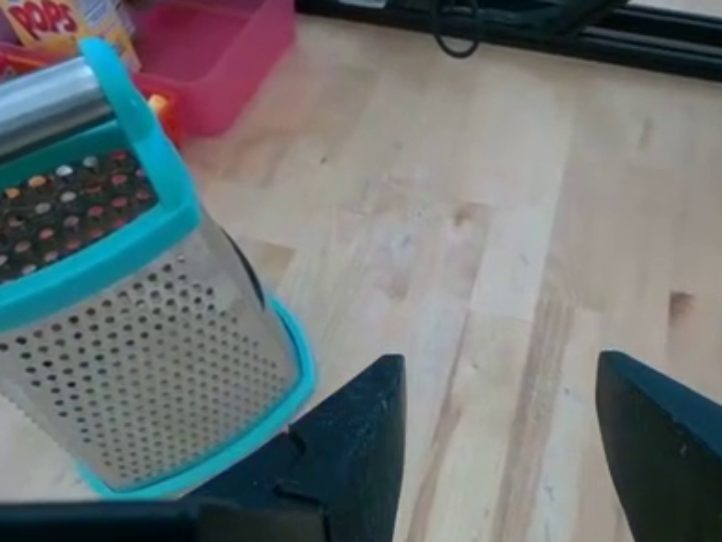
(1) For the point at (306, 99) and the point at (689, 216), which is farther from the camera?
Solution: point at (306, 99)
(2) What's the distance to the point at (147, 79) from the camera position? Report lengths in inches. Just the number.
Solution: 19.7
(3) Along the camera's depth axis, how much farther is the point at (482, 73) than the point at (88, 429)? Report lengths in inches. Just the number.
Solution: 10.0
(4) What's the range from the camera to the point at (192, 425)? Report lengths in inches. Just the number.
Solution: 13.9
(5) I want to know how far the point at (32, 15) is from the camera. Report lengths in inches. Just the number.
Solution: 21.0
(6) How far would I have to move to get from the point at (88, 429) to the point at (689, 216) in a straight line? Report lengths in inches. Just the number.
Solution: 17.2
